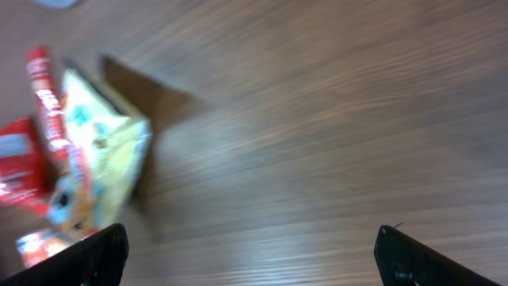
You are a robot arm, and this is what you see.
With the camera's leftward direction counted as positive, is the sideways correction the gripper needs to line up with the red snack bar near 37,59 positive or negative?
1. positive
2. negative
1.

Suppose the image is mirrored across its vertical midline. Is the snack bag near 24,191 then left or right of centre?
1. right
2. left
1.

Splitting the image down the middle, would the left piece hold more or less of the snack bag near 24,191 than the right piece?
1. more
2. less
1.

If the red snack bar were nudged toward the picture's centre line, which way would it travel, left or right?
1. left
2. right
2.

